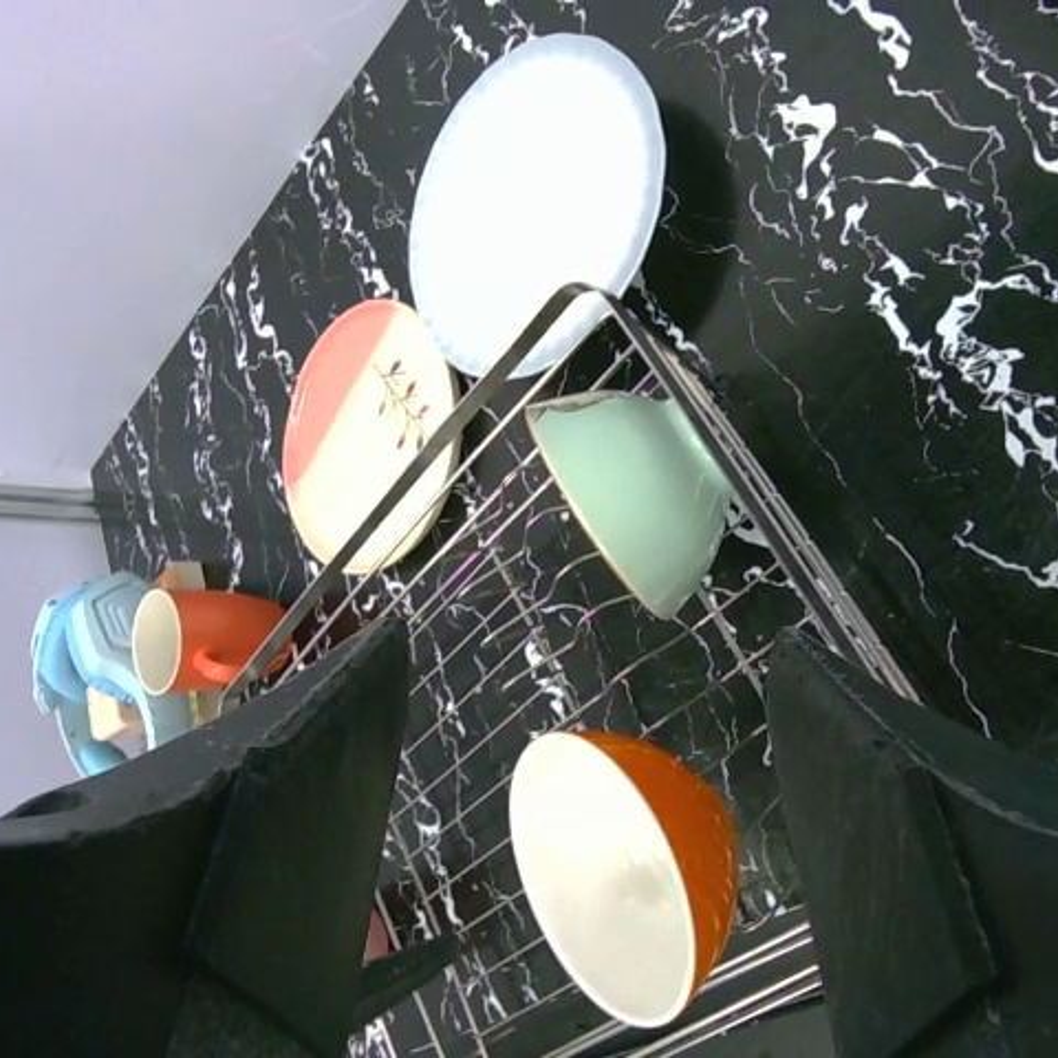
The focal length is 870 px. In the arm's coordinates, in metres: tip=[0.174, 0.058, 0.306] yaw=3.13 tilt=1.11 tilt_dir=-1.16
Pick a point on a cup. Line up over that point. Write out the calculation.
Cup: pixel (613, 847)
Going straight down, the gripper lands at: (1029, 623)
Offset right in the image ≈ -0.146 m
Offset up in the image ≈ -0.096 m
Image right, in the arm's axes = (cos(yaw), sin(yaw)) = (cos(3.13), sin(3.13)) = (-1.000, 0.012)
Image up, in the arm's axes = (-sin(yaw), cos(yaw)) = (-0.012, -1.000)
Move = offset right * image right + offset up * image up = -0.146 * (-1.000, 0.012) + (-0.096) * (-0.012, -1.000) = (0.147, 0.094) m
New position = tip + move = (0.174, 0.058) + (0.147, 0.094) = (0.321, 0.152) m
Length of the move = sqrt(0.147^2 + 0.094^2) = 0.174 m
Lined up to begin with (within 0.02 m)? 0.174 >= 0.02, so no
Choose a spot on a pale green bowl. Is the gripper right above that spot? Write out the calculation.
Pale green bowl: pixel (633, 468)
Going straight down, the gripper lands at: (1029, 623)
Offset right in the image ≈ -0.121 m
Offset up in the image ≈ 0.068 m
Image right, in the arm's axes = (cos(yaw), sin(yaw)) = (cos(3.13), sin(3.13)) = (-1.000, 0.012)
Image up, in the arm's axes = (-sin(yaw), cos(yaw)) = (-0.012, -1.000)
Move = offset right * image right + offset up * image up = -0.121 * (-1.000, 0.012) + 0.068 * (-0.012, -1.000) = (0.120, -0.069) m
New position = tip + move = (0.174, 0.058) + (0.120, -0.069) = (0.294, -0.011) m
Length of the move = sqrt(0.120^2 + (-0.069)^2) = 0.138 m
Lined up (within 0.02 m)? 0.138 >= 0.02, so no
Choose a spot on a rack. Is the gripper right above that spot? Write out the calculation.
Rack: pixel (530, 640)
Going straight down, the gripper lands at: (1029, 623)
Offset right in the image ≈ -0.295 m
Offset up in the image ≈ -0.010 m
Image right, in the arm's axes = (cos(yaw), sin(yaw)) = (cos(3.13), sin(3.13)) = (-1.000, 0.012)
Image up, in the arm's axes = (-sin(yaw), cos(yaw)) = (-0.012, -1.000)
Move = offset right * image right + offset up * image up = -0.295 * (-1.000, 0.012) + (-0.010) * (-0.012, -1.000) = (0.295, 0.006) m
New position = tip + move = (0.174, 0.058) + (0.295, 0.006) = (0.469, 0.064) m
Length of the move = sqrt(0.295^2 + 0.006^2) = 0.295 m
Lined up (within 0.02 m)? 0.295 >= 0.02, so no
